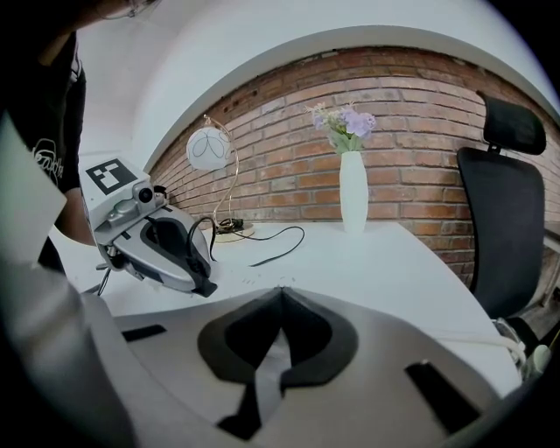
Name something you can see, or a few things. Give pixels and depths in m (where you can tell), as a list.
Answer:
- black office chair (507,228)
- white vase (353,201): 0.308 m
- lamp (209,148): 0.300 m

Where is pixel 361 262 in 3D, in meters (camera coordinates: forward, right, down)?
(0.202, 0.138, 0.068)

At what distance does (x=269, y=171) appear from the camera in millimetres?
543

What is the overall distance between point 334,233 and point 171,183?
4.531 feet

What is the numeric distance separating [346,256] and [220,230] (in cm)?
37.2

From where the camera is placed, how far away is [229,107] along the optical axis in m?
0.545

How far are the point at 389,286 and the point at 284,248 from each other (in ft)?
0.727

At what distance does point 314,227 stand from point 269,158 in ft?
1.128

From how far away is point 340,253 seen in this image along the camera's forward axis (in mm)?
248

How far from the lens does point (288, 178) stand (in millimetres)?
517

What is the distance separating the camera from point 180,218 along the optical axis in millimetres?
150

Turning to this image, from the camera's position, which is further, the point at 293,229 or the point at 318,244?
the point at 293,229

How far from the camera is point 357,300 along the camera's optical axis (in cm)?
13.3

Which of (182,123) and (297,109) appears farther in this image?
(182,123)

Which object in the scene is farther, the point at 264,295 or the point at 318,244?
the point at 318,244

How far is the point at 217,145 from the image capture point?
31.1 centimetres

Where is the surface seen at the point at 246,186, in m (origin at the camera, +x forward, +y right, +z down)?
(0.621, -0.172, -0.179)

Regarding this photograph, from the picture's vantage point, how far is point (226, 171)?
65.7 cm
